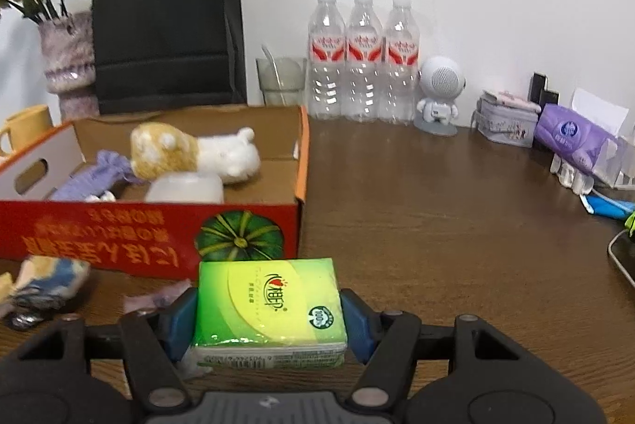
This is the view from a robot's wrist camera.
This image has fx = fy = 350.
For this photo, is the yellow-and-white plush toy at <162, 149> or the box at <130, 235> closer to the camera?
=> the box
What is the distance between the camera and the lilac cloth pouch at <112, 168>?
=> approximately 36 cm
Farther one, the green tissue pack at <263, 313> or the black paper bag at <167, 13>?
=> the black paper bag
how far is it the lilac cloth pouch at <112, 168> to the black paper bag at <167, 13>
=> approximately 28 cm
What's the minimum gripper opening that fits around the green tissue pack at <263, 313>?
=> approximately 5 cm
